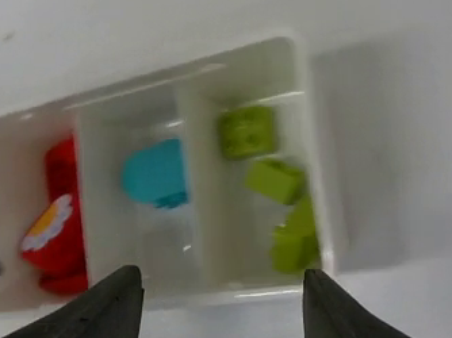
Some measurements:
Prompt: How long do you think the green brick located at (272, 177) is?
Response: about 3.7 cm

